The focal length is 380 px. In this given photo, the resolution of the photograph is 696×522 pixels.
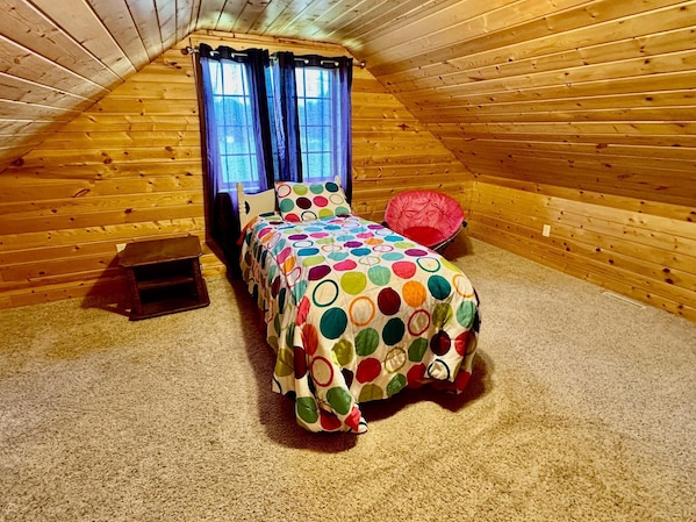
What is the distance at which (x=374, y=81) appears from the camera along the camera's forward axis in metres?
3.45

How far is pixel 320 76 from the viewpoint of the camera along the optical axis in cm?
319

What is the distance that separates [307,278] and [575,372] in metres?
1.57

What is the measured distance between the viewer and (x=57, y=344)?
237 centimetres

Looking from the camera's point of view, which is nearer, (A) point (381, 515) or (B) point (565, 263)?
(A) point (381, 515)

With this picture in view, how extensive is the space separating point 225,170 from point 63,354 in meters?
1.68

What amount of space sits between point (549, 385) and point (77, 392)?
96.0 inches

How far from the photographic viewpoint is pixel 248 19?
2477 mm

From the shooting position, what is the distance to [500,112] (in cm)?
276

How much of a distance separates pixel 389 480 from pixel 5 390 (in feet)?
6.58

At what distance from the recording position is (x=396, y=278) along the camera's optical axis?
180 centimetres

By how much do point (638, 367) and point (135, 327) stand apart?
3.10 meters

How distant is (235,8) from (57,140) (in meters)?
1.54

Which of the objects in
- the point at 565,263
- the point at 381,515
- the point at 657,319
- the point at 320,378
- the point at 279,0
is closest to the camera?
the point at 381,515

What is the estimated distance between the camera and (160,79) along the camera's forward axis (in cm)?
275

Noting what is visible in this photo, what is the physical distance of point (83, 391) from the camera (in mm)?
1966

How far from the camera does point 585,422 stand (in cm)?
172

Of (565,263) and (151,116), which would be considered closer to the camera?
(151,116)

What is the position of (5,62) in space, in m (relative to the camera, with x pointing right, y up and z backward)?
(-0.99, 0.58, -1.09)

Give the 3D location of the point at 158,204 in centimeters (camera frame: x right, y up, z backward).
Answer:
(-151, 46, -301)

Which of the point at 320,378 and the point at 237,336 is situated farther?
the point at 237,336

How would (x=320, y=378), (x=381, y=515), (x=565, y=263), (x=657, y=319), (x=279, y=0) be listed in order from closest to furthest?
1. (x=381, y=515)
2. (x=320, y=378)
3. (x=279, y=0)
4. (x=657, y=319)
5. (x=565, y=263)

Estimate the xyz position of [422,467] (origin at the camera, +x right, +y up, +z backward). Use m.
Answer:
(0.30, -0.83, -1.52)
